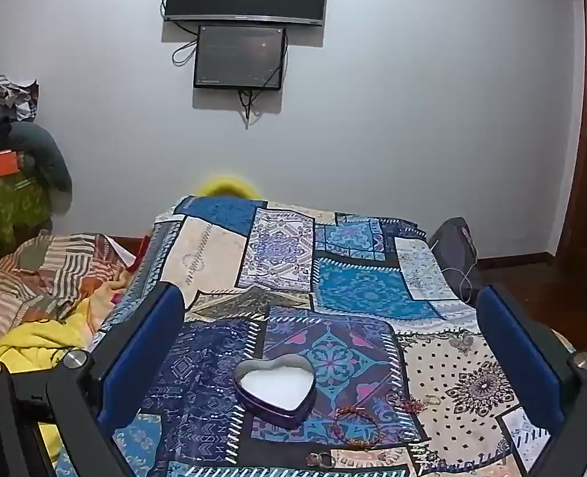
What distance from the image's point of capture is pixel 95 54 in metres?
1.33

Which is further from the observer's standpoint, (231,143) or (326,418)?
(231,143)

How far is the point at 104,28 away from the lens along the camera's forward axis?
1.29 m

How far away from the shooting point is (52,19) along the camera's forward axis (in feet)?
4.01

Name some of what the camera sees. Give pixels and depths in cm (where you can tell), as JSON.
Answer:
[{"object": "red bead bracelet", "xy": [358, 428]}, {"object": "patchwork bedspread", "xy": [369, 292], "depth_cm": 77.7}, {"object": "heart-shaped tin", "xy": [275, 387], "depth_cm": 39.5}]

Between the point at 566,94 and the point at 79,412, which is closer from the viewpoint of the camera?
the point at 79,412

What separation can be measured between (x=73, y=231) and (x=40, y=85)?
80.1cm

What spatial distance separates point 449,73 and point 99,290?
174.6cm

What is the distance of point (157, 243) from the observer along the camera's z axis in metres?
0.78

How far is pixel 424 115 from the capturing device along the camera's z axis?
1.58 meters

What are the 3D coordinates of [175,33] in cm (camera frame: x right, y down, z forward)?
(-57.3, -91.4, 134.3)

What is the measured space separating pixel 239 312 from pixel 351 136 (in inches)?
49.61

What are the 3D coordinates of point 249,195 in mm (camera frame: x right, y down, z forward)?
(-212, -203, 1656)

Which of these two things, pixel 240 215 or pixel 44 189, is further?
pixel 44 189

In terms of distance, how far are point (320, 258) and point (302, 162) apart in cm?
86.1

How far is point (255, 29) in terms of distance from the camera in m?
1.31

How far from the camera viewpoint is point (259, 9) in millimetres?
1272

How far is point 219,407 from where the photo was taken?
1.247 ft
